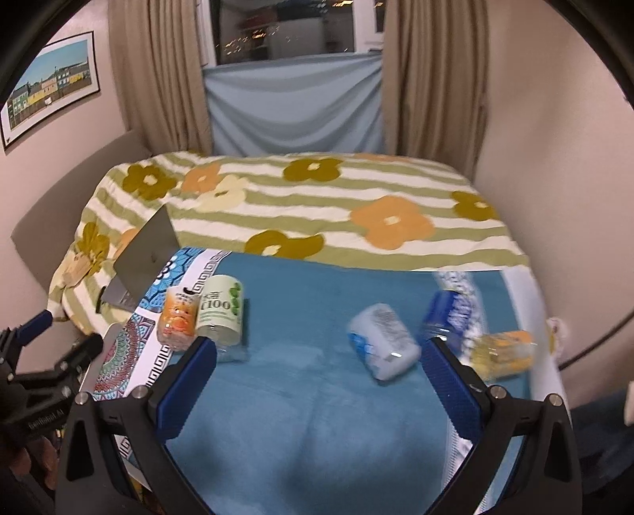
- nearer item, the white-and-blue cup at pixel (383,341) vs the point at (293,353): the white-and-blue cup at pixel (383,341)
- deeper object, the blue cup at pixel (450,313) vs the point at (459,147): the point at (459,147)
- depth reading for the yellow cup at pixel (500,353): 21.9 cm
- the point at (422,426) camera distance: 22.7 cm
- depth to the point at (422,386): 26.2 cm
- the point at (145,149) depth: 121.9 cm
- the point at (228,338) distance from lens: 29.0 cm
